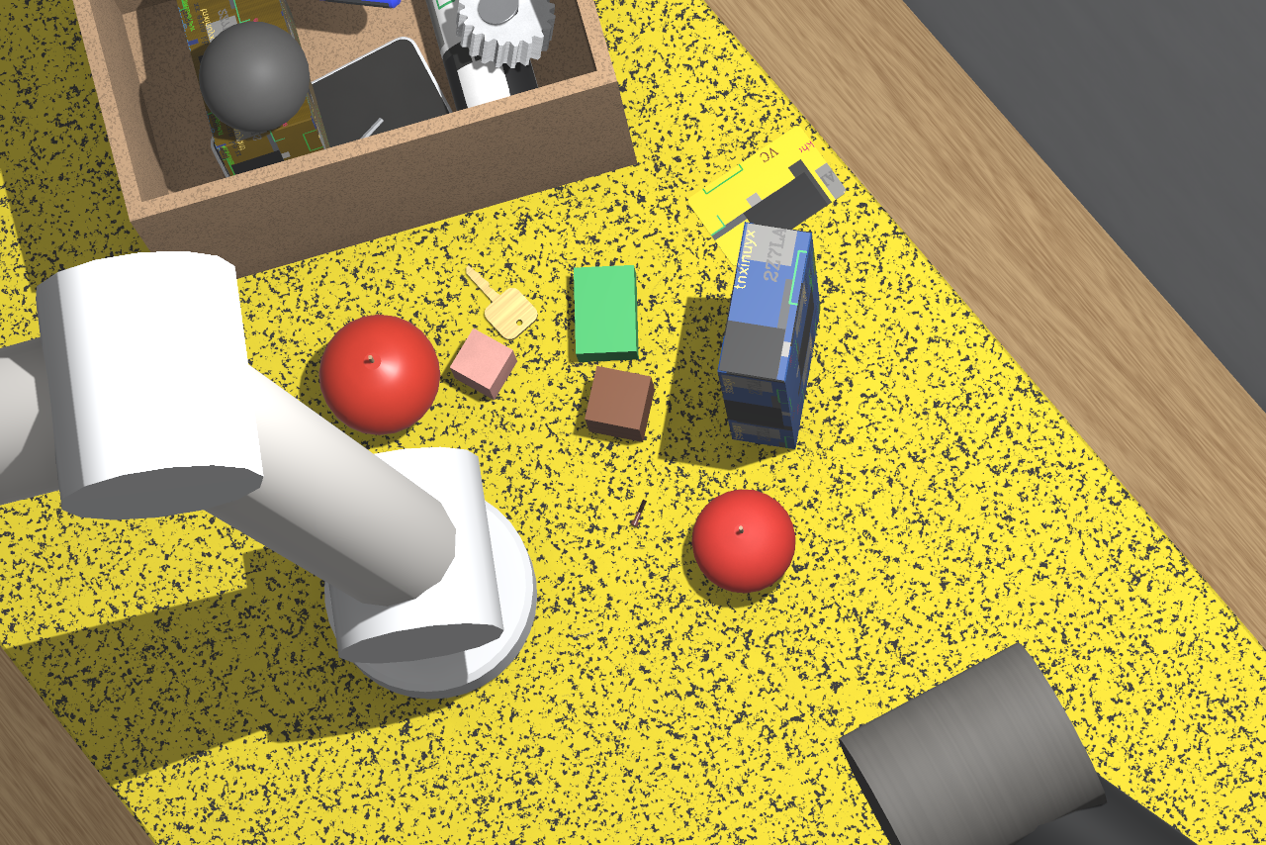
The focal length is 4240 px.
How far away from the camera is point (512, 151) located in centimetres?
258.1

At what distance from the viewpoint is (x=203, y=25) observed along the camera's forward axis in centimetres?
262.5

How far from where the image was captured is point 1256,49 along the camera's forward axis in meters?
2.75

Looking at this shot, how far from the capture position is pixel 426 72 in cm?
268.5

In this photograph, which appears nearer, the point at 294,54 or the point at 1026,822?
the point at 1026,822

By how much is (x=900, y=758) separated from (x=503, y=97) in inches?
27.14

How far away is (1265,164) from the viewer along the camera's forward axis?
114.90 inches

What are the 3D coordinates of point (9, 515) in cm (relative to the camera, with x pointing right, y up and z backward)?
(-39.0, -5.8, -265.0)

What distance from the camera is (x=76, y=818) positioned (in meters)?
3.43

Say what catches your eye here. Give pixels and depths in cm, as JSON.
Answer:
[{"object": "gear", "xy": [508, 35], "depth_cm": 260.5}, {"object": "cube", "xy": [619, 404], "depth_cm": 260.3}]

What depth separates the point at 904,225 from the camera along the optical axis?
349.2 centimetres

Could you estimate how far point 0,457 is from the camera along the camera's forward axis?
6.715 feet

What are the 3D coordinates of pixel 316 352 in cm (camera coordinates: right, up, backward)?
(-19.9, 4.4, -266.0)

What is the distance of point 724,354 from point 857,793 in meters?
0.30

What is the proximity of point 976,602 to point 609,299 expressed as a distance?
0.29 meters

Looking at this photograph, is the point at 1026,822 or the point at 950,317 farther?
the point at 950,317

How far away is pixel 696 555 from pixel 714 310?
168 mm
